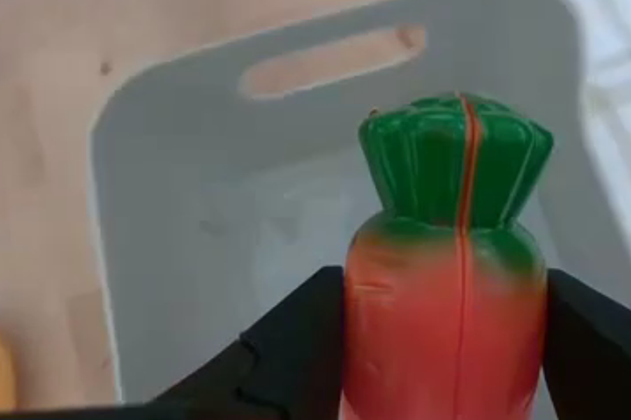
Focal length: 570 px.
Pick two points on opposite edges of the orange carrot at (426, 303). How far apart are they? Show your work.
Physical span ≈ 3.1 cm
Edge pixels: (348, 301), (545, 308)
Span in pixels = √((545 − 348)² + (308 − 301)²) = 197 px
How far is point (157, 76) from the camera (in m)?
0.15
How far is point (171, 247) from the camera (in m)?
0.17
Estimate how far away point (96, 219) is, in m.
0.14
